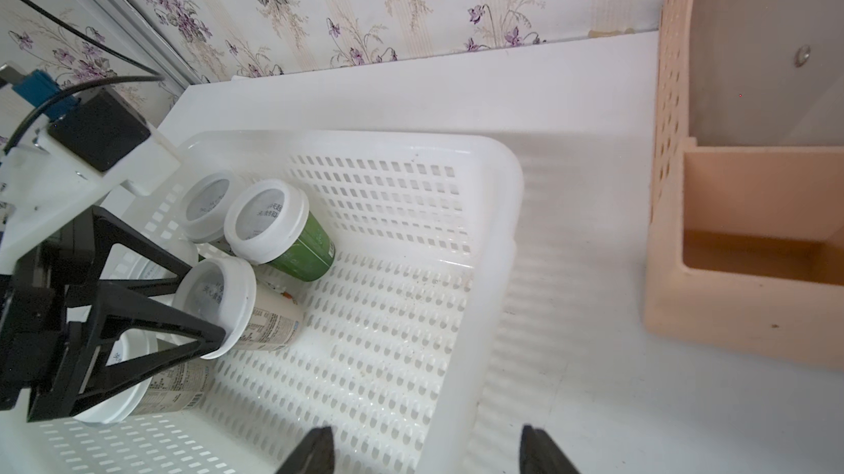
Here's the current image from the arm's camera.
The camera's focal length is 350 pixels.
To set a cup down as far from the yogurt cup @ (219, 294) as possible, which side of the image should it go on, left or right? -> Right.
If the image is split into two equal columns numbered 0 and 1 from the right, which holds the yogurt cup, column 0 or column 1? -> Column 1.
